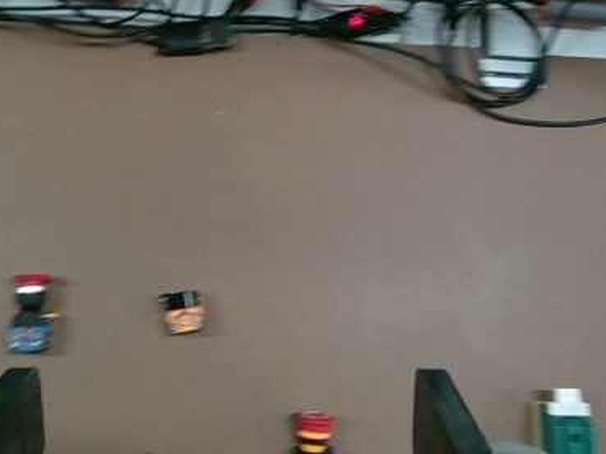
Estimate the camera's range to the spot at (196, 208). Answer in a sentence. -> The spot at (196, 208) has a depth from the camera of 692 mm.
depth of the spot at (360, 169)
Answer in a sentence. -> The spot at (360, 169) appears at a camera distance of 713 mm.
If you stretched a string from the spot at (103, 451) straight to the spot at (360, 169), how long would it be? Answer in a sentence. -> The distance separating the spot at (103, 451) and the spot at (360, 169) is roughly 398 mm.
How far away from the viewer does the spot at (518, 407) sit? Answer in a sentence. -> The camera is separated from the spot at (518, 407) by 687 mm.
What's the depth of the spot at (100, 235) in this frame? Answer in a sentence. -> Looking through the camera, the spot at (100, 235) is about 679 mm away.
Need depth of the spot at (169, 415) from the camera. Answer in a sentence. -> The spot at (169, 415) has a depth from the camera of 657 mm.
